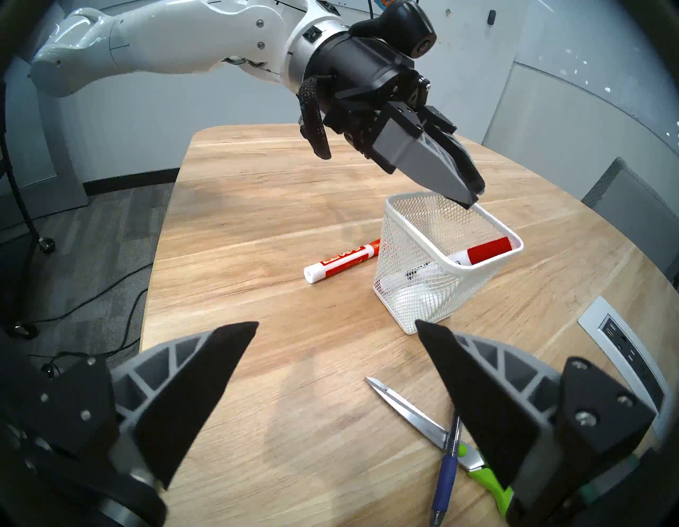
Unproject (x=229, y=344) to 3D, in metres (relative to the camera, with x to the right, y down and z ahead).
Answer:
(-0.040, 0.033, 0.094)

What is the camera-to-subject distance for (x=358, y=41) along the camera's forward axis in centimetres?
18.1

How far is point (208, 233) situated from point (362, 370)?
0.810ft

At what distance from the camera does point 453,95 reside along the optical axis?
2.05m

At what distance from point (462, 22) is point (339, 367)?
2.53 meters

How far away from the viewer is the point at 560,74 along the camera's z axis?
1.74 metres

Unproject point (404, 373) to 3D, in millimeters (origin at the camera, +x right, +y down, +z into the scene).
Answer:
(60, 103, 221)

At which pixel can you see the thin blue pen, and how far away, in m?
(446, 474), 0.151 m

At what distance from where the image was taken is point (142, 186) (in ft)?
5.62

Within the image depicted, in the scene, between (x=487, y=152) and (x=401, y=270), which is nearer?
(x=401, y=270)

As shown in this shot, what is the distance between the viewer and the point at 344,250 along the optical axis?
1.096ft

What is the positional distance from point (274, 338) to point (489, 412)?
19.6 centimetres

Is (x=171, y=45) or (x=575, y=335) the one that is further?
(x=575, y=335)

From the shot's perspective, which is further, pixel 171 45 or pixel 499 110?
pixel 499 110

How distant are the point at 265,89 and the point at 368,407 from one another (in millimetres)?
2003

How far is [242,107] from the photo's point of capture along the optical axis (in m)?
1.68

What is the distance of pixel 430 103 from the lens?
2.02m

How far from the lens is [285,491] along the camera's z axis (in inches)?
5.73
